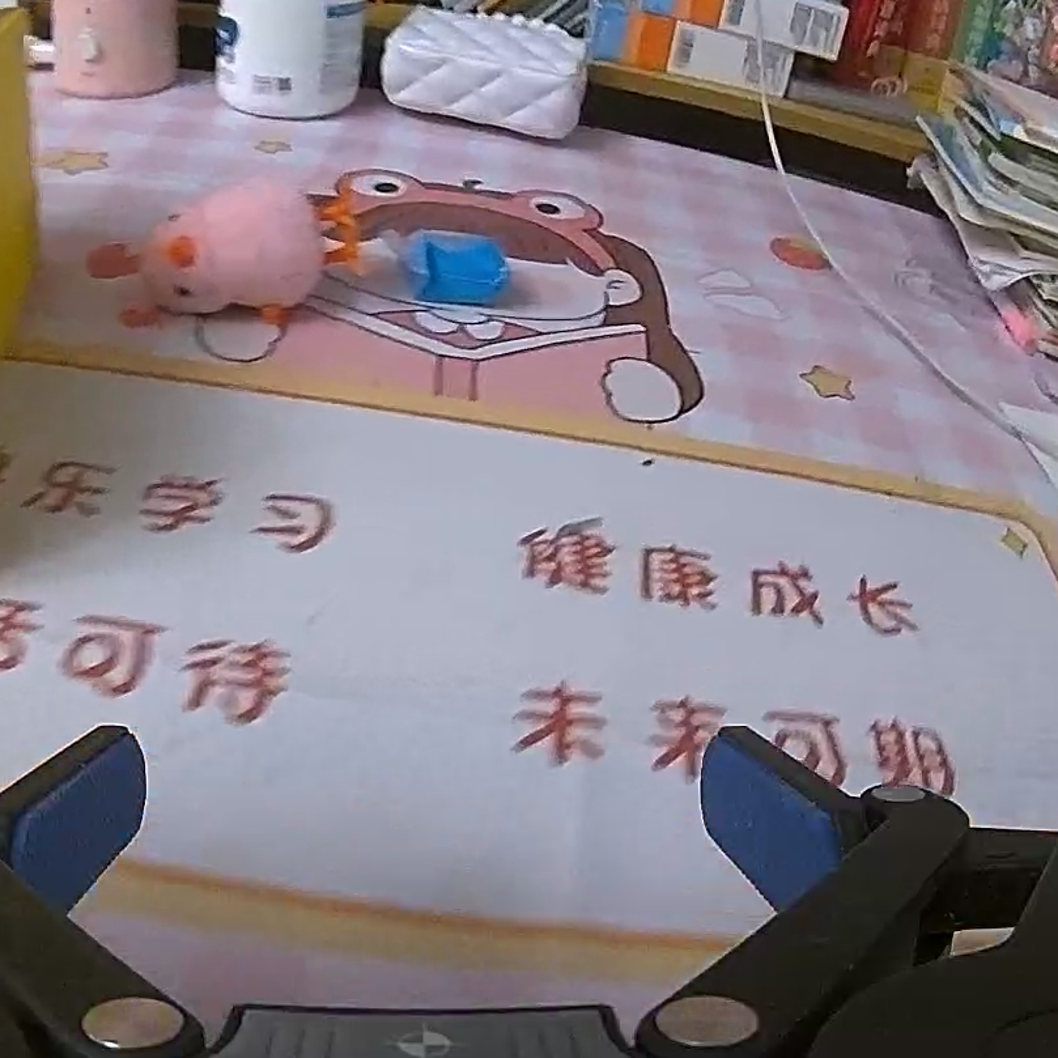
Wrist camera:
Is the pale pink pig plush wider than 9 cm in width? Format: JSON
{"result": false}

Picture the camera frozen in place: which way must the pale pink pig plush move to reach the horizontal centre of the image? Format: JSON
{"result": "right"}

